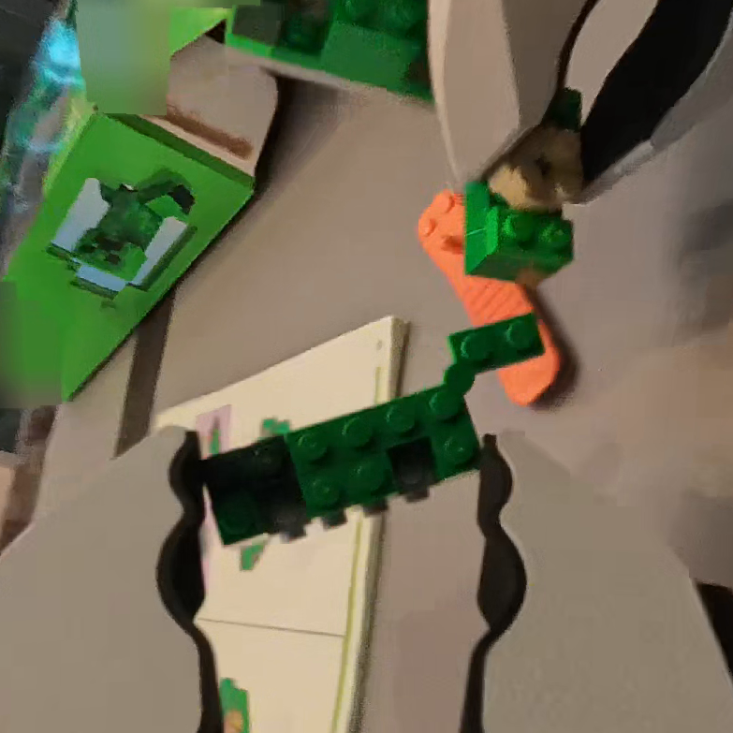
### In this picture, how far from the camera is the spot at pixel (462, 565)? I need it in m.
0.182 m

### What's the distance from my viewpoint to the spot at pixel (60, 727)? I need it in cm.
6.7 cm

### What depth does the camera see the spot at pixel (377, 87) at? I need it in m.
0.151 m

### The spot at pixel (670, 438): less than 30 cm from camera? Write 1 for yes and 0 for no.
1

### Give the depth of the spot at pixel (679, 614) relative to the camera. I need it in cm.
8.5 cm

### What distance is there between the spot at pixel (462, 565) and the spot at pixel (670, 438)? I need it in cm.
5.9 cm

